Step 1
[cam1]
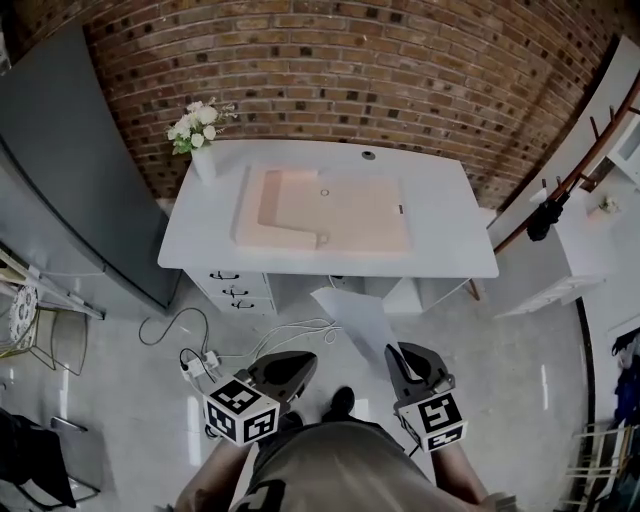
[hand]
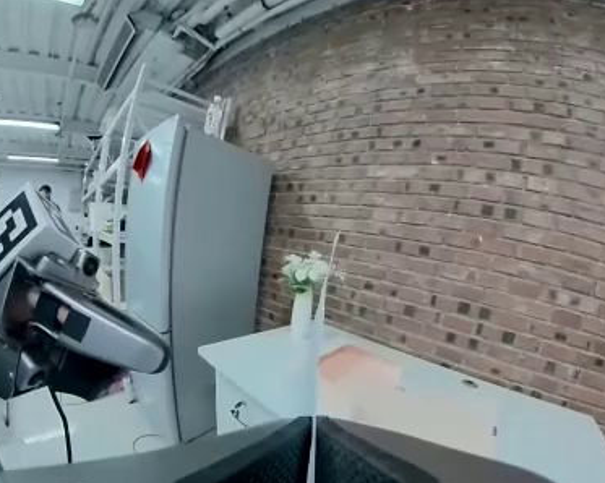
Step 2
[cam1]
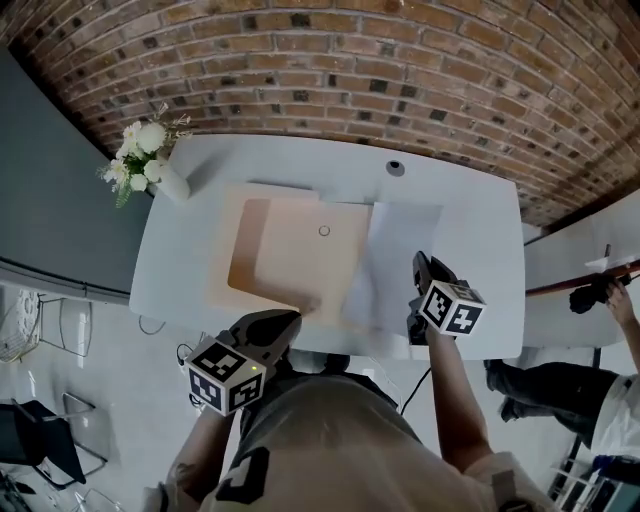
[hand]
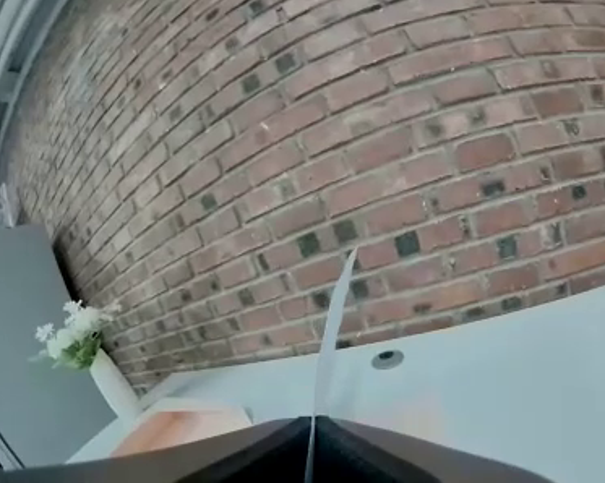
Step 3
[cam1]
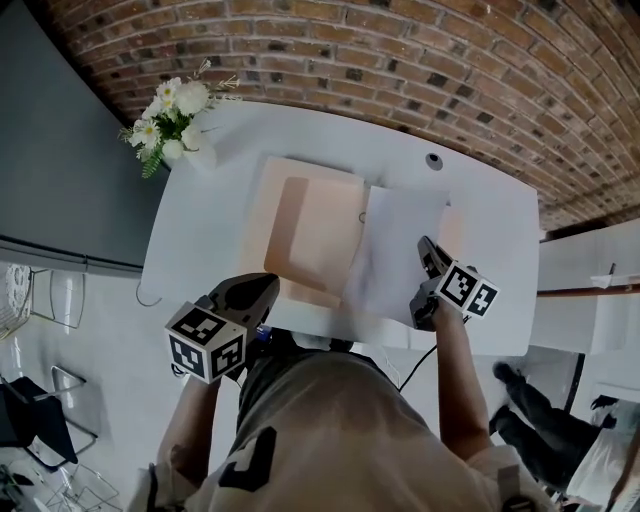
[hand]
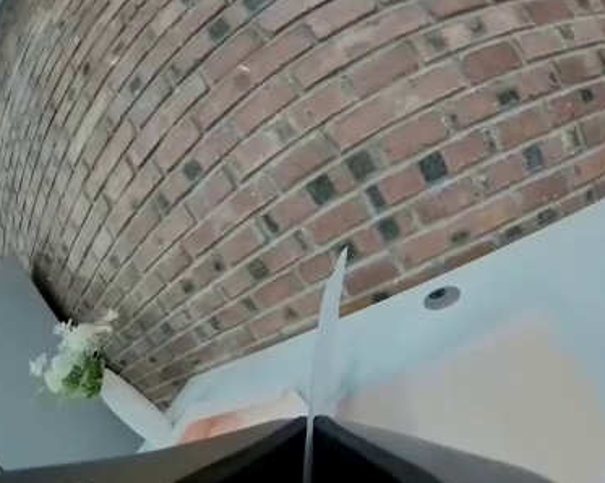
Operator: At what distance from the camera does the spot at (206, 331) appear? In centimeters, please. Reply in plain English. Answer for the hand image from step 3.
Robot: The camera is separated from the spot at (206, 331) by 58.4 centimeters.
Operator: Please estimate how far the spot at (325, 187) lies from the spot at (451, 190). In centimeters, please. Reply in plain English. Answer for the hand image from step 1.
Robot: The real-world distance between the spot at (325, 187) and the spot at (451, 190) is approximately 56.8 centimeters.
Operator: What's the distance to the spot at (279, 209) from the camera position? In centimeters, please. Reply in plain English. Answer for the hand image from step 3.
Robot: From the lens, the spot at (279, 209) is about 45.6 centimeters away.
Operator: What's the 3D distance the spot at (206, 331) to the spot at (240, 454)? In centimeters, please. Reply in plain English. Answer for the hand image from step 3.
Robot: In the real scene, the spot at (206, 331) and the spot at (240, 454) are separated by 59.8 centimeters, point to point.
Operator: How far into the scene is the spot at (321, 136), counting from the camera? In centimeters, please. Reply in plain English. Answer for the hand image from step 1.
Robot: From where the picture was taken, the spot at (321, 136) is about 124.0 centimeters away.
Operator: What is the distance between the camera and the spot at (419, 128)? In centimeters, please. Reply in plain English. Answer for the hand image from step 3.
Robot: The distance between the lens and the spot at (419, 128) is 36.9 centimeters.
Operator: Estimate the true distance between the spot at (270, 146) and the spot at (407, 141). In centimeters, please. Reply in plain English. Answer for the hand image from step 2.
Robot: Measured point to point, the spot at (270, 146) and the spot at (407, 141) are 25.8 centimeters apart.
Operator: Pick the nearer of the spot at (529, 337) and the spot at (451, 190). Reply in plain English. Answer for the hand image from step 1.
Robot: Of the spot at (529, 337) and the spot at (451, 190), nearest the camera position is the spot at (529, 337).
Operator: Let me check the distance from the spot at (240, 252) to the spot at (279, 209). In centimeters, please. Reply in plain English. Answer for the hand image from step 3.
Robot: From the spot at (240, 252) to the spot at (279, 209) it is 12.2 centimeters.
